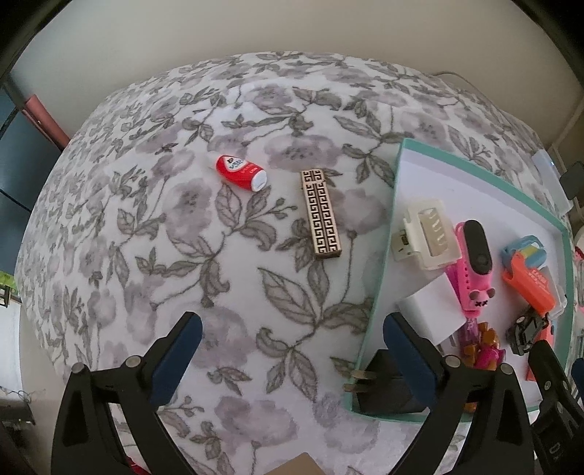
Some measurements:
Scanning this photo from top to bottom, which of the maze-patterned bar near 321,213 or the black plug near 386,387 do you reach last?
the black plug

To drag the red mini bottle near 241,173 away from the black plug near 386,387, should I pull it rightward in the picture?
no

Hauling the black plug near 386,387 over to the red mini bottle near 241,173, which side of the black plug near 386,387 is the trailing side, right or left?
right

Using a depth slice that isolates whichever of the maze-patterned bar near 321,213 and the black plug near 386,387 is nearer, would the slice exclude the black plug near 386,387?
no

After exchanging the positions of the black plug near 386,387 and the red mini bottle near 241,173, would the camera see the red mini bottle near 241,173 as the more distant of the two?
no

